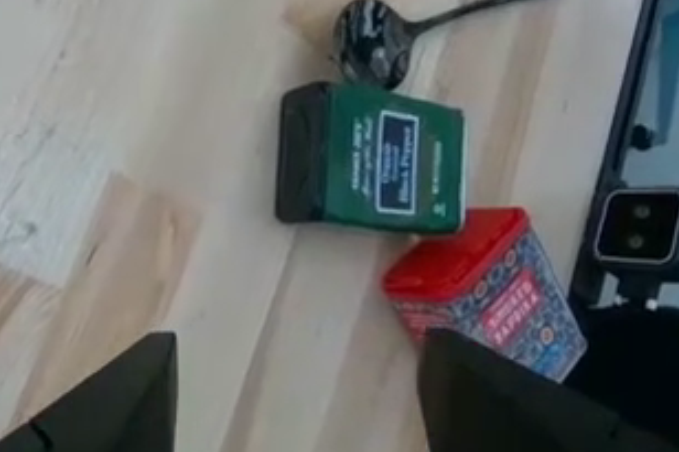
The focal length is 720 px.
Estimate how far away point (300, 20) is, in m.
0.316
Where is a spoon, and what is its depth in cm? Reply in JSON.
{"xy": [375, 36], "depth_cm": 31.6}
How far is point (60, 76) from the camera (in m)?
0.263
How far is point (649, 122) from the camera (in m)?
1.812
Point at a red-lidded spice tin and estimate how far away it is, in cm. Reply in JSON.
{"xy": [475, 283], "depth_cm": 30.6}
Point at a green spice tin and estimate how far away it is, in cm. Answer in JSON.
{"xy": [371, 173], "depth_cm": 29.9}
